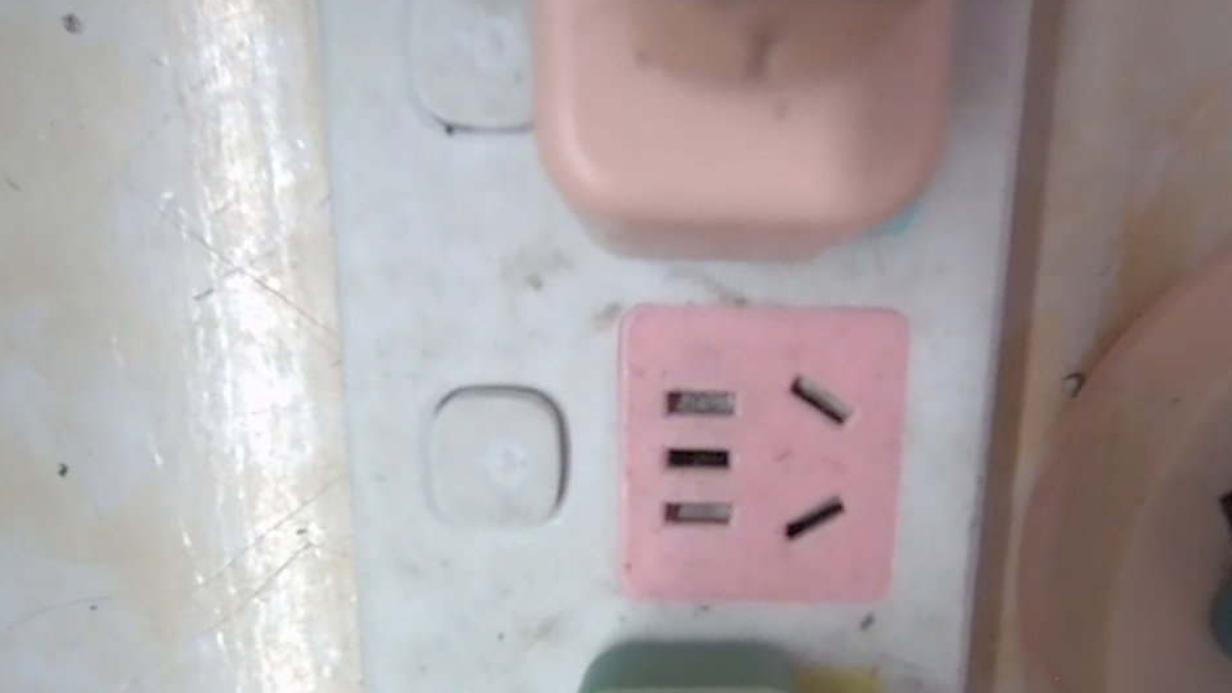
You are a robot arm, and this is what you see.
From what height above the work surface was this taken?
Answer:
Around 13.3 centimeters.
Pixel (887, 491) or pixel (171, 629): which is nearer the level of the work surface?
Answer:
Pixel (171, 629).
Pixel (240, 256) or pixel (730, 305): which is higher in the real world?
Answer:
Pixel (730, 305).
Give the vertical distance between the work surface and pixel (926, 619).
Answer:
Around 3.0 centimeters.
